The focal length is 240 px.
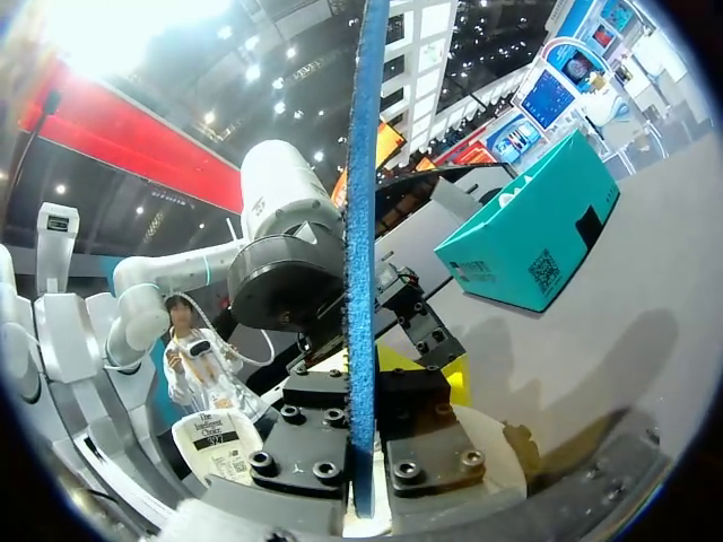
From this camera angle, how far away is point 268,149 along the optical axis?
283 millimetres

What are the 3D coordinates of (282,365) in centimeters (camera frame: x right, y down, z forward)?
(-89.6, 112.2, 227.8)

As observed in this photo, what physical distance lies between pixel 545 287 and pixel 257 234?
1.089ft

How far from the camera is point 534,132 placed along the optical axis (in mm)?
4944

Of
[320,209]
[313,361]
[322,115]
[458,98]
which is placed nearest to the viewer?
[313,361]

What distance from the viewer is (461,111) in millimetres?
6249

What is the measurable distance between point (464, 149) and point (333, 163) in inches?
152.60

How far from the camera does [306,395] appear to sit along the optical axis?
0.236ft

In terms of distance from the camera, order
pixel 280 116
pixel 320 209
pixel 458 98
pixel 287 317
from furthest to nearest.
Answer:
pixel 458 98
pixel 280 116
pixel 320 209
pixel 287 317

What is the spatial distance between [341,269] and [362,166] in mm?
111

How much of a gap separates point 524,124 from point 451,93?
8.355 ft

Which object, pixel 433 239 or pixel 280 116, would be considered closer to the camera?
pixel 433 239

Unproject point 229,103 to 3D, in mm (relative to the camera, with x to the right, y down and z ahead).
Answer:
(-3064, -3514, 3860)

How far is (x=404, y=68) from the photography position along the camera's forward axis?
5.024m

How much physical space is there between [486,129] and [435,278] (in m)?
6.199

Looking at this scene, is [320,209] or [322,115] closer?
[320,209]

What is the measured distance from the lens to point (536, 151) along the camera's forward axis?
4.950 meters

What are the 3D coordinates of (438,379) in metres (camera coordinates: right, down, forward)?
(0.026, 0.043, 0.075)

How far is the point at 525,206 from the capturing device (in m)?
0.246

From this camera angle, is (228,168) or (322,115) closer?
(228,168)

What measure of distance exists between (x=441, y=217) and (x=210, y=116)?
5.253 metres

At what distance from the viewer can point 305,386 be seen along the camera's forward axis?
0.242ft

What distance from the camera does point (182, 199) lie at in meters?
4.158
